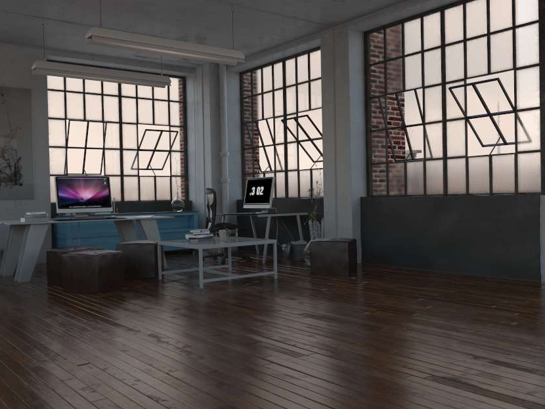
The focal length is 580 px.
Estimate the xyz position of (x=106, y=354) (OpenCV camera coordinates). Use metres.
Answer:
(-1.00, 0.90, 3.52)

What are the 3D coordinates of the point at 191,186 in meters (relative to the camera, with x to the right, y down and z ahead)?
(-1.47, -0.32, 10.61)

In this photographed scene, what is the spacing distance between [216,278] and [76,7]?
12.3ft

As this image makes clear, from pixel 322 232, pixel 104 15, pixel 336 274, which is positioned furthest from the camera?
pixel 322 232

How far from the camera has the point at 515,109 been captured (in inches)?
246

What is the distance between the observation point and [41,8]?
23.1 ft

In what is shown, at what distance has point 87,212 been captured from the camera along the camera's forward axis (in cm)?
762

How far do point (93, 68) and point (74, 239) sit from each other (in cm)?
260

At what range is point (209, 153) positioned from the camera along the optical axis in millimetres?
10091

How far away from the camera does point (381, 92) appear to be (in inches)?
306

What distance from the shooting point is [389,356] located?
3309mm

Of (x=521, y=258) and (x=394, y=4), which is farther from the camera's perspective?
(x=394, y=4)

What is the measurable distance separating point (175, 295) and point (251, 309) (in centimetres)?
111

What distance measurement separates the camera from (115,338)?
12.8 ft

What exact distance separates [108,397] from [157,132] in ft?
25.3

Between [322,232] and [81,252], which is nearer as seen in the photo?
[81,252]

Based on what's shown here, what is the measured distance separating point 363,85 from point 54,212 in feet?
16.8

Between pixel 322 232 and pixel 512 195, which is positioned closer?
pixel 512 195

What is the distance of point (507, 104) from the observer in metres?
6.27

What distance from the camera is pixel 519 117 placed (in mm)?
6231

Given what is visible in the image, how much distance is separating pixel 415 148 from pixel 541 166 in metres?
1.79

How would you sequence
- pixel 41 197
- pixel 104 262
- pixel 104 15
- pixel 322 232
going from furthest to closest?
1. pixel 41 197
2. pixel 322 232
3. pixel 104 15
4. pixel 104 262

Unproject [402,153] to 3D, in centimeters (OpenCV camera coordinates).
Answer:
(173, -68, 768)
